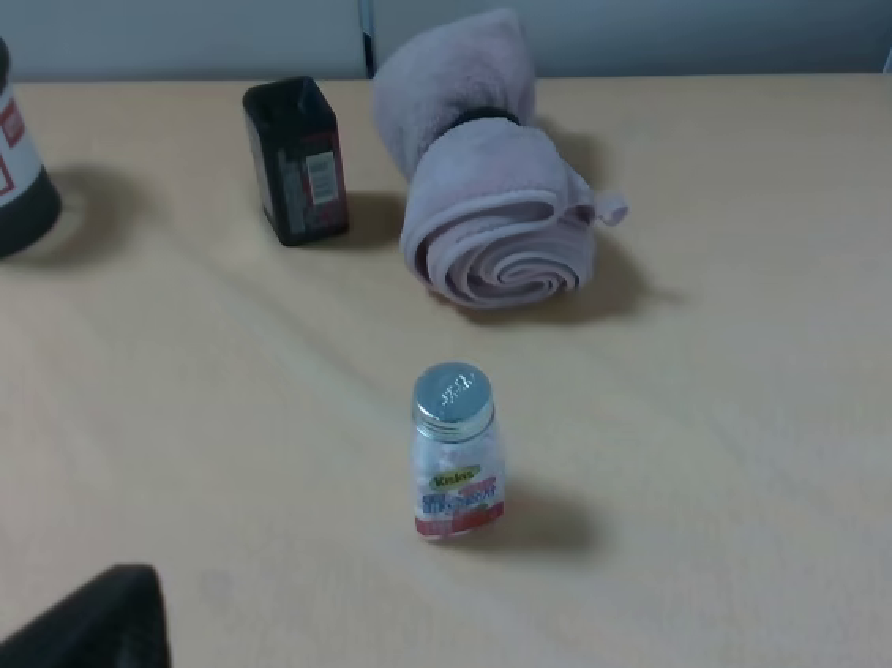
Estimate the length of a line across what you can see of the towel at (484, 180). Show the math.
Physical size ≈ 16.8 cm
Endpoints: (406, 43), (550, 294)
Apparent size = √((550 - 406)² + (294 - 43)²) = 289 px
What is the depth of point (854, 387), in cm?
48.0
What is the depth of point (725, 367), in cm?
48.9
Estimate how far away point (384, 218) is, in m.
0.561
